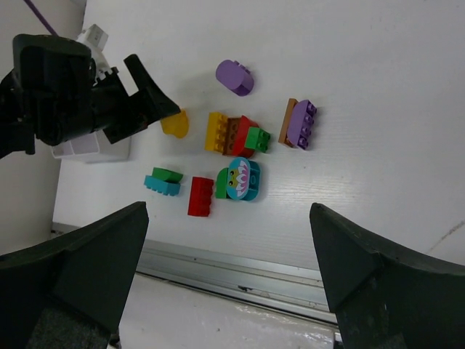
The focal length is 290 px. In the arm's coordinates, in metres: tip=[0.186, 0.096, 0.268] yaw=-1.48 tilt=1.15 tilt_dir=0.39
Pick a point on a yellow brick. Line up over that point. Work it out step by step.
Yellow brick: pixel (216, 127)
Where the gripper would land: (348, 220)
Error right in the picture ≈ -0.183 m
Error up in the picture ≈ 0.146 m
Picture right, in the arm's axes = (cos(yaw), sin(yaw)) = (cos(-1.48), sin(-1.48)) = (0.091, -0.996)
Picture up, in the arm's axes = (-sin(yaw), cos(yaw)) = (0.996, 0.091)
Move = error right × picture right + error up × picture up = -0.183 × (0.091, -0.996) + 0.146 × (0.996, 0.091) = (0.129, 0.196) m
New position = tip + move = (0.186, 0.096) + (0.129, 0.196) = (0.315, 0.292) m
Length of the move = √(0.129² + 0.196²) = 0.235 m
Lined up before the move (within 0.02 m)? 0.235 ≥ 0.02, so no
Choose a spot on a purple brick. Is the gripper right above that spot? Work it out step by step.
Purple brick: pixel (233, 74)
Where the gripper would land: (348, 220)
Error right in the picture ≈ -0.151 m
Error up in the picture ≈ 0.228 m
Picture right, in the arm's axes = (cos(yaw), sin(yaw)) = (cos(-1.48), sin(-1.48)) = (0.091, -0.996)
Picture up, in the arm's axes = (-sin(yaw), cos(yaw)) = (0.996, 0.091)
Move = error right × picture right + error up × picture up = -0.151 × (0.091, -0.996) + 0.228 × (0.996, 0.091) = (0.213, 0.171) m
New position = tip + move = (0.186, 0.096) + (0.213, 0.171) = (0.399, 0.267) m
Length of the move = √(0.213² + 0.171²) = 0.273 m
Lined up (within 0.02 m)? 0.273 ≥ 0.02, so no
